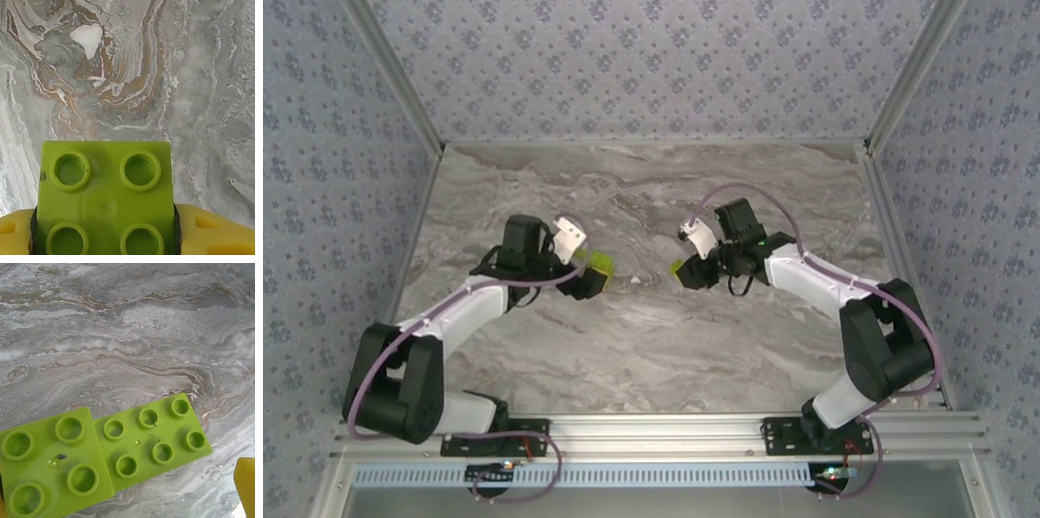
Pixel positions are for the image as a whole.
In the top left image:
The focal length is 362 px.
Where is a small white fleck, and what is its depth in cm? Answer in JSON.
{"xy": [85, 39], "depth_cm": 21.3}
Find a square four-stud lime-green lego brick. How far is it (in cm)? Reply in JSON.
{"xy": [104, 216], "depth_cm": 8.2}
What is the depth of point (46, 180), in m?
0.086
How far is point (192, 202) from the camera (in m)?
0.175
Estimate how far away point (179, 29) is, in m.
0.199
